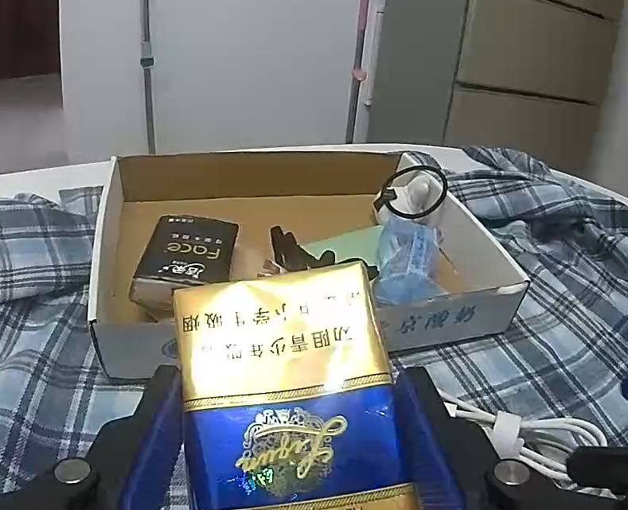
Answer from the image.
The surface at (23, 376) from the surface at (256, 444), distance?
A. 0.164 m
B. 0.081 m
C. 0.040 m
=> A. 0.164 m
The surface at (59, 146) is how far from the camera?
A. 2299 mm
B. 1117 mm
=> A. 2299 mm
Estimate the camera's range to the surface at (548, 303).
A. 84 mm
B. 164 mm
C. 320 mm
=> C. 320 mm
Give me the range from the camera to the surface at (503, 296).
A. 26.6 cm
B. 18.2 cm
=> A. 26.6 cm
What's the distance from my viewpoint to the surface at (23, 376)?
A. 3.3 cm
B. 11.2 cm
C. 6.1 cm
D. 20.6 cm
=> D. 20.6 cm
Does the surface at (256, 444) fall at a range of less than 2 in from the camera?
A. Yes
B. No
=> B. No
